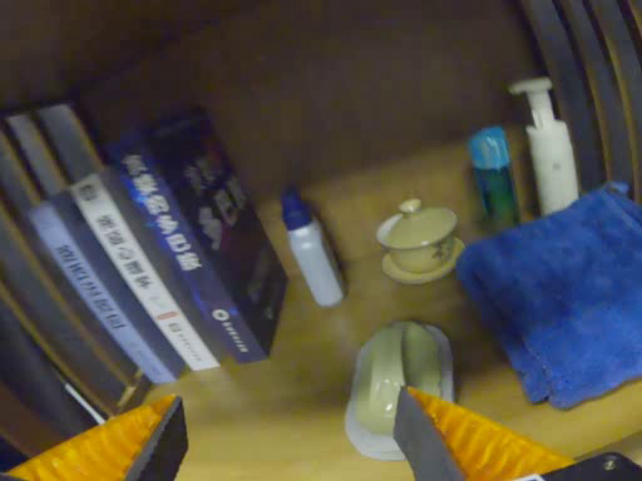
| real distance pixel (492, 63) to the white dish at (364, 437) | 43.9 cm |
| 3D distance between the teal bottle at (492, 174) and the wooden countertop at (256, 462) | 35.2 cm |
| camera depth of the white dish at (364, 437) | 25.8 cm |
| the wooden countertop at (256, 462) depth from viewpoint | 26.8 cm |
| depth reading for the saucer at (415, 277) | 40.3 cm |
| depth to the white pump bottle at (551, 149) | 35.1 cm |
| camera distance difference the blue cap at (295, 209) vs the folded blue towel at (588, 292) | 15.8 cm |
